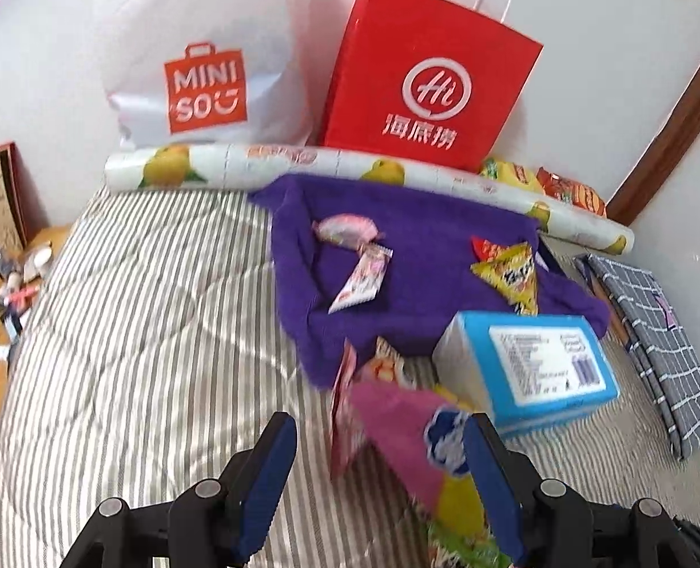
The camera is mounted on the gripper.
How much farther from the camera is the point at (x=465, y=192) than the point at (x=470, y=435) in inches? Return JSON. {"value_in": 12.7}
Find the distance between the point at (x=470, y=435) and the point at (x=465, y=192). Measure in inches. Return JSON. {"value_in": 14.9}
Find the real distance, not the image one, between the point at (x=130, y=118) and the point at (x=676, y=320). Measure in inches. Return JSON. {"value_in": 34.2}
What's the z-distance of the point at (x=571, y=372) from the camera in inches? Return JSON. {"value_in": 9.1}
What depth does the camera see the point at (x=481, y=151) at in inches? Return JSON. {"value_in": 17.5}
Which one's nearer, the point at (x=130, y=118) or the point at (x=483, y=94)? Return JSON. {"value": "point at (x=130, y=118)"}
